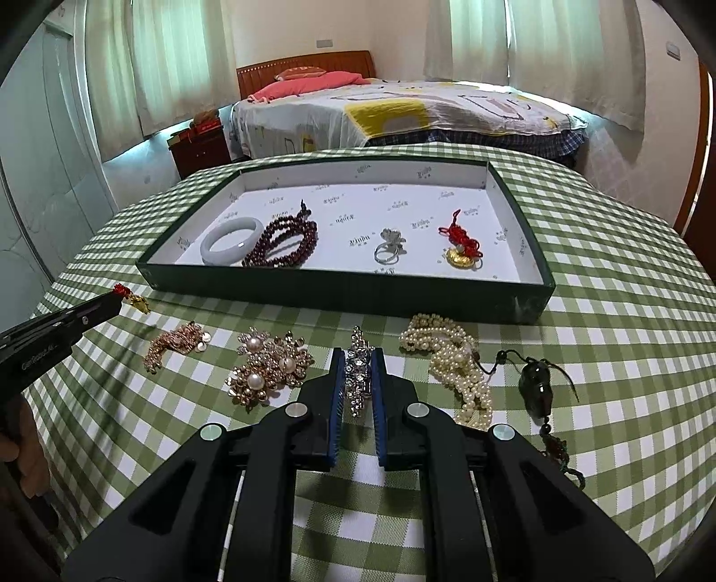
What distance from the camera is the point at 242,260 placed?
0.232 metres

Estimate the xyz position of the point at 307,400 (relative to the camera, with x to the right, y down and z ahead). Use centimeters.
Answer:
(-1.7, 3.7, 8.5)

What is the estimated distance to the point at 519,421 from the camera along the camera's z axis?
0.368ft

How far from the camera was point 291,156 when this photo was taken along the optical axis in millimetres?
470

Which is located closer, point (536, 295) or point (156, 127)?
point (536, 295)

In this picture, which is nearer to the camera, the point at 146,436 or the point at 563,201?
the point at 146,436

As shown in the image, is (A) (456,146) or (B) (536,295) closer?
(B) (536,295)

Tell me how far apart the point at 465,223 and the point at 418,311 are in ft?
0.404

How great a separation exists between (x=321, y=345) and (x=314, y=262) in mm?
80

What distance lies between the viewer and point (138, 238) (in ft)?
1.041

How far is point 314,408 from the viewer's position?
0.081 m

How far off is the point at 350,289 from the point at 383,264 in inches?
2.20

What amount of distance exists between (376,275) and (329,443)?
9.6 centimetres

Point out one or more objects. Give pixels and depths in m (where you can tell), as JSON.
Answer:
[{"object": "pearl strand", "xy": [452, 358]}, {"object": "cord", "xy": [535, 385]}, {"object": "green tray", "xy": [349, 293], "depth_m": 0.164}, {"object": "rose-gold brooch", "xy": [177, 343], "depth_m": 0.164}, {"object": "silver ring", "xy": [390, 246]}, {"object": "silver rhinestone brooch", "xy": [357, 367], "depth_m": 0.123}]

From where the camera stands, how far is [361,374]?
0.121m

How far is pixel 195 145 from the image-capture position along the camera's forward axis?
5.386 ft

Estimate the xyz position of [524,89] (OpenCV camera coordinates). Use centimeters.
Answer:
(100.5, -120.0, 110.5)

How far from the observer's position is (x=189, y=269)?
7.04 inches
